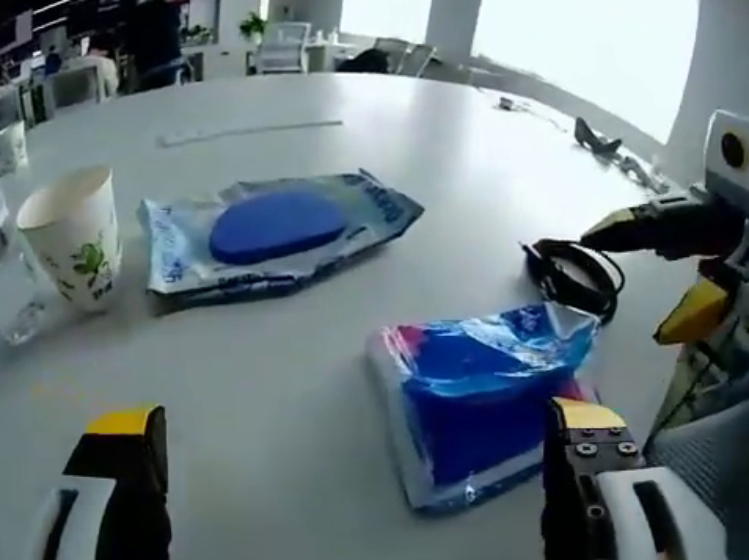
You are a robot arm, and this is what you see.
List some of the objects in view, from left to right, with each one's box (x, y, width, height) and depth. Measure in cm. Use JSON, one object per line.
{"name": "white paper cup", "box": [17, 166, 105, 146], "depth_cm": 13.5}
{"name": "wet wipes pack", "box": [138, 171, 286, 135], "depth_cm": 25.6}
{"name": "green potted plant", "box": [239, 11, 28, 31], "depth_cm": 271.8}
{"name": "office chair", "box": [256, 22, 55, 52], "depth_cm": 266.3}
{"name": "blue tissue pack", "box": [367, 303, 233, 210], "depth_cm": 13.0}
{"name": "office chair", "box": [374, 38, 36, 36], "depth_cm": 225.0}
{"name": "office chair", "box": [396, 44, 41, 33], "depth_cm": 181.7}
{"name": "coiled black cable", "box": [523, 238, 104, 87], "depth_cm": 24.5}

